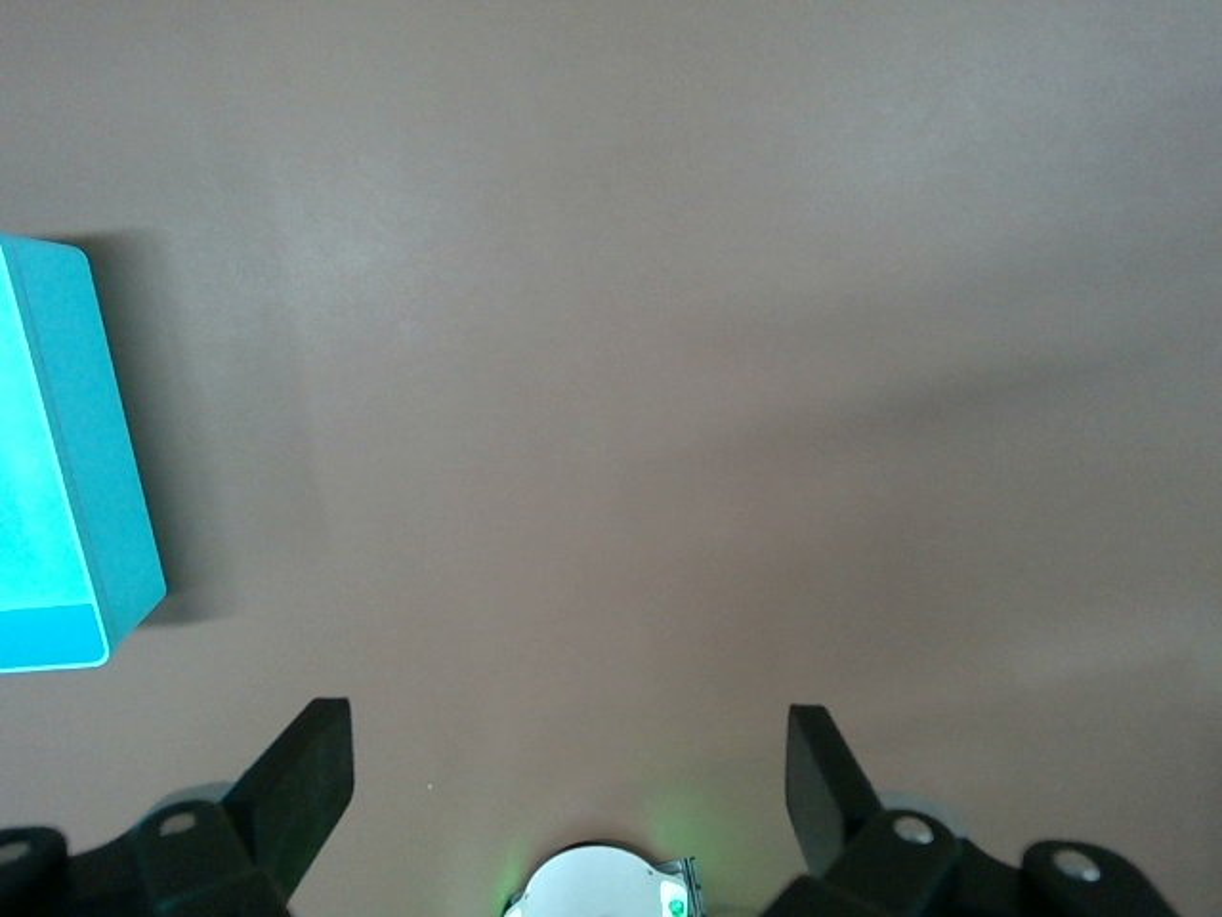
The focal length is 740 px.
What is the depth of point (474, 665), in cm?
68.2
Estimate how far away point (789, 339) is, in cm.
61.8
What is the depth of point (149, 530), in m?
0.632
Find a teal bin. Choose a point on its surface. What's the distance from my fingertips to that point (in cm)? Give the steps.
Where the fingertips would meet: at (570, 746), depth ≈ 16.4 cm
Teal bin: at (52, 568), depth ≈ 64.2 cm
Forward = object depth - fingertip depth = 64.2 - 16.4 = 47.8 cm
Right of the fingertips ≈ -48.4 cm
Down from the fingertips ≈ 2.7 cm
Straight-line distance = sqrt(forward^2 + right^2 + down^2) = sqrt(47.8^2 + (-48.4)^2 + 2.7^2) = 68.1 cm
